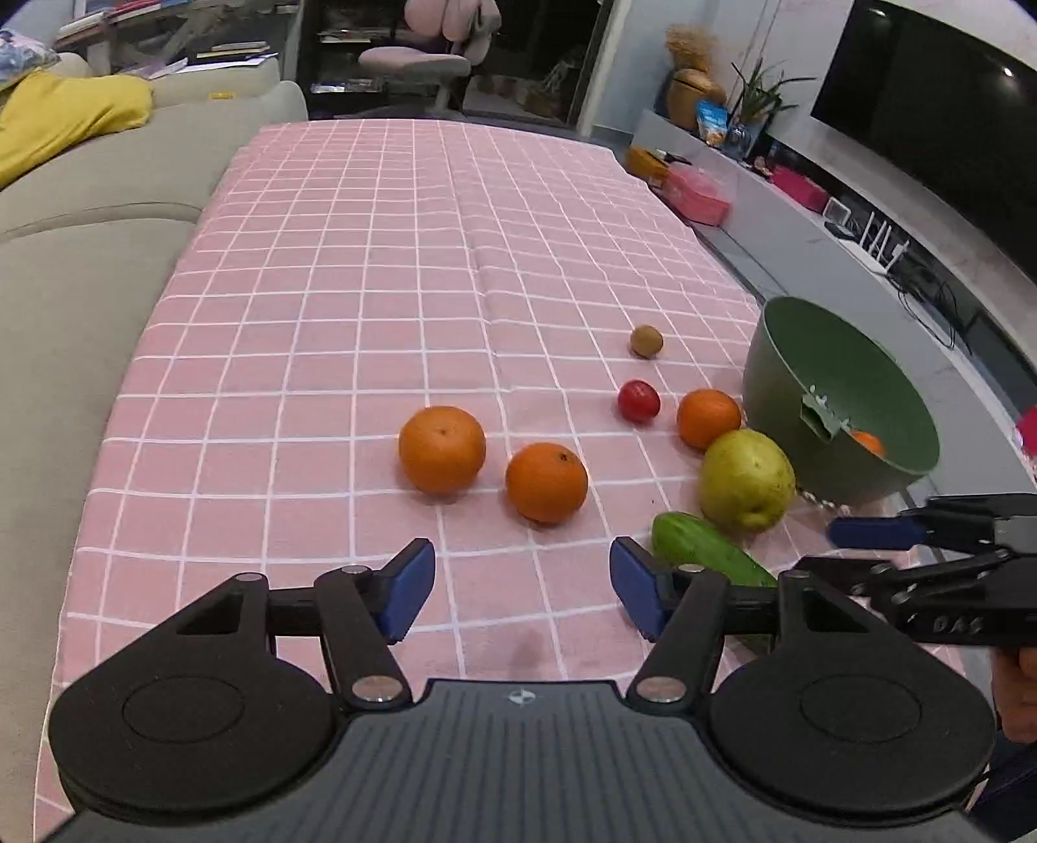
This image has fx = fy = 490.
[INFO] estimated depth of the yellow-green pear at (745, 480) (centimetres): 25.3
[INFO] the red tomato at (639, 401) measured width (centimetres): 3.1
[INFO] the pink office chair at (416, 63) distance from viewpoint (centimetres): 150.2
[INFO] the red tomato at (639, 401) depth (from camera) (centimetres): 32.4
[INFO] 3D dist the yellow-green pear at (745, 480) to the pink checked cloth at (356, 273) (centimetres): 34.2
